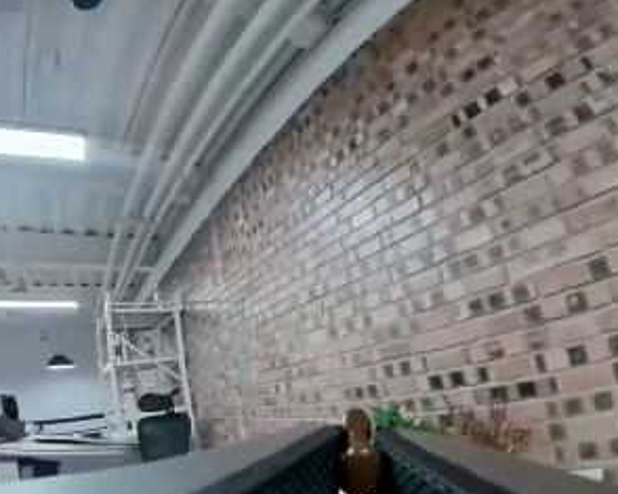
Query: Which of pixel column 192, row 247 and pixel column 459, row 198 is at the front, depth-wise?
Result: That would be pixel column 459, row 198.
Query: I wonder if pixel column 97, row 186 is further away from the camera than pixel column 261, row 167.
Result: yes
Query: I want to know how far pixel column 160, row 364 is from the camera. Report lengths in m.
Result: I'd say 2.52 m.
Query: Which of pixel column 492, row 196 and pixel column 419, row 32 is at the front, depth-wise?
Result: Pretty sure it's pixel column 492, row 196.
